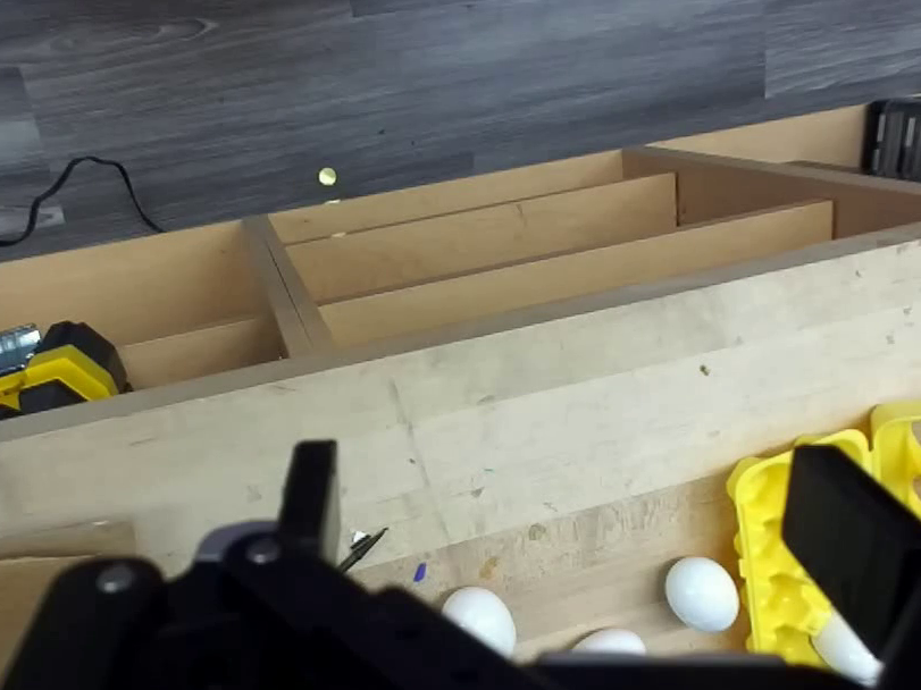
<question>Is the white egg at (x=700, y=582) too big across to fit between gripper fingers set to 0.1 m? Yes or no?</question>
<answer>no</answer>
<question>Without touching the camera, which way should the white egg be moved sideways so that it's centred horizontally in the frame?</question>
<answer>left</answer>
